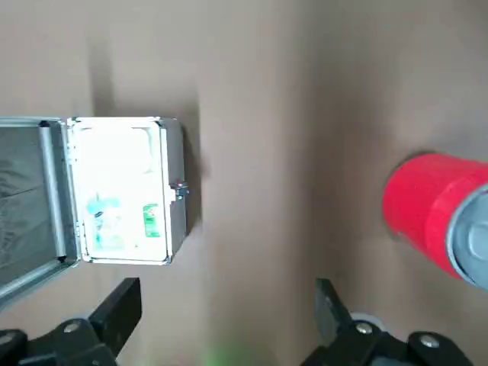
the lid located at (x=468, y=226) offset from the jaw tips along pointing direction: 24.1 cm.
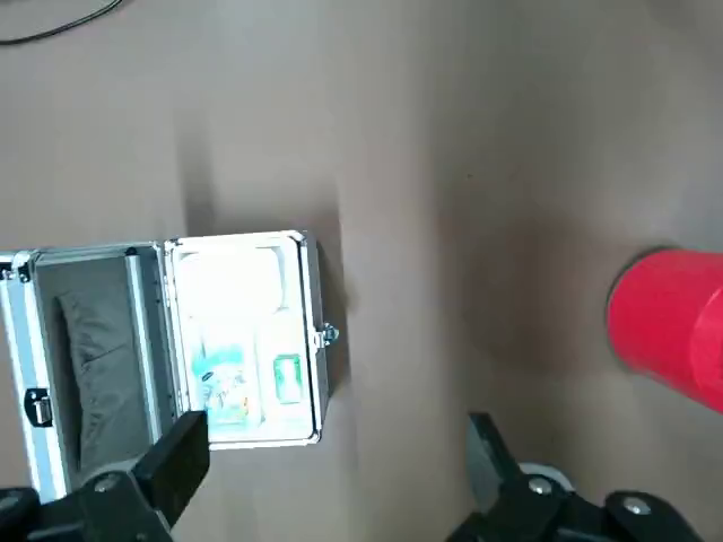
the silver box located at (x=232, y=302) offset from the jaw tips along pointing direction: 35.0 cm.
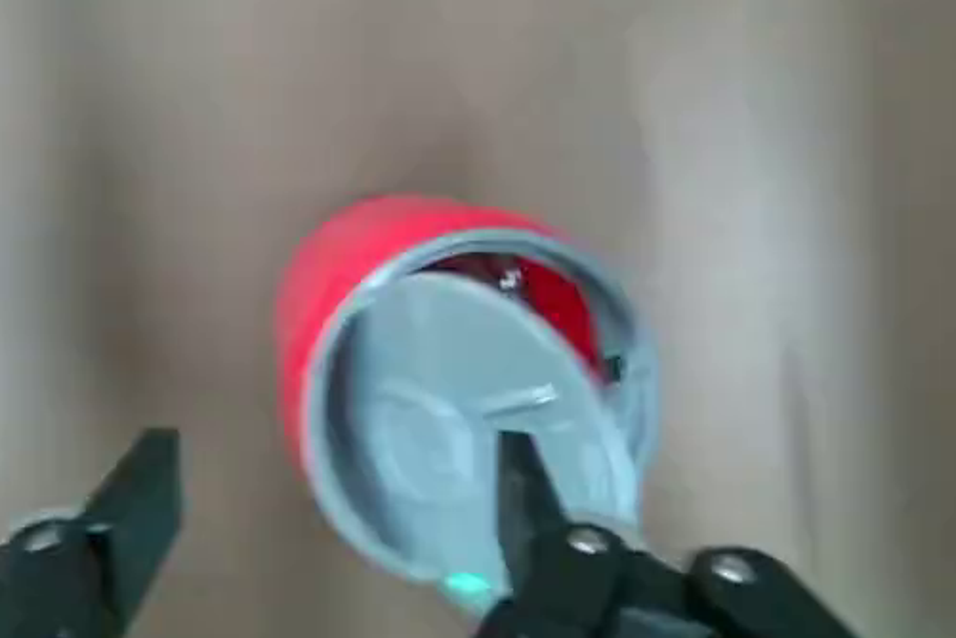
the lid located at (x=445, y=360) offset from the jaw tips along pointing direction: 17.0 cm.
